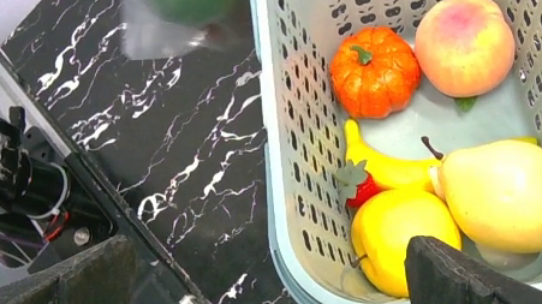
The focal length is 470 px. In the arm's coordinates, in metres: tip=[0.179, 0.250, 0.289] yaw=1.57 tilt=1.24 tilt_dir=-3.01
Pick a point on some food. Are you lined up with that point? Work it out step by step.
Food: at (374, 65)
Spot straight below the gripper: (348, 288)
Gap right in the image ≈ 0.007 m
Gap up in the image ≈ 0.197 m
Image right, in the arm's axes = (cos(yaw), sin(yaw)) = (cos(1.57), sin(1.57)) = (0.001, 1.000)
Image up, in the arm's axes = (-sin(yaw), cos(yaw)) = (-1.000, 0.001)
Move = gap right × image right + gap up × image up = 0.007 × (0.001, 1.000) + 0.197 × (-1.000, 0.001) = (-0.197, 0.007) m
Target = tip + move = (0.179, 0.250) + (-0.197, 0.007) = (-0.018, 0.257) m
Distance to move = √((-0.197)² + 0.007²) = 0.197 m
Lined up (within 0.02 m)? 0.197 ≥ 0.02, so no
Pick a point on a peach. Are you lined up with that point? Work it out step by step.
Peach: at (465, 41)
Spot straight below the gripper: (348, 288)
Gap right in the image ≈ 0.080 m
Gap up in the image ≈ 0.194 m
Image right, in the arm's axes = (cos(yaw), sin(yaw)) = (cos(1.57), sin(1.57)) = (0.001, 1.000)
Image up, in the arm's axes = (-sin(yaw), cos(yaw)) = (-1.000, 0.001)
Move = gap right × image right + gap up × image up = 0.080 × (0.001, 1.000) + 0.194 × (-1.000, 0.001) = (-0.194, 0.080) m
Target = tip + move = (0.179, 0.250) + (-0.194, 0.080) = (-0.015, 0.330) m
Distance to move = √((-0.194)² + 0.080²) = 0.210 m
Lined up (within 0.02 m)? 0.210 ≥ 0.02, so no
